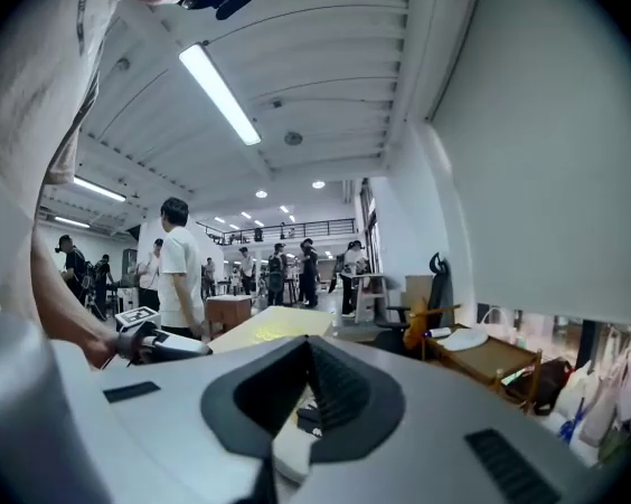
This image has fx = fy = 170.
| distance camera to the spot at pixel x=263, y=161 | 2.42 metres |
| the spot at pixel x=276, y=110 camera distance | 1.56 metres |
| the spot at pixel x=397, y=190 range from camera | 2.22 metres |
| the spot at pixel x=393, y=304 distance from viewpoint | 2.33 metres |
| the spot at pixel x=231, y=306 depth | 2.27 metres |
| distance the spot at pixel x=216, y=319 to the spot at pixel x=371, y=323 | 2.43 metres |
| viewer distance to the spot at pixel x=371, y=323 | 2.44 metres |
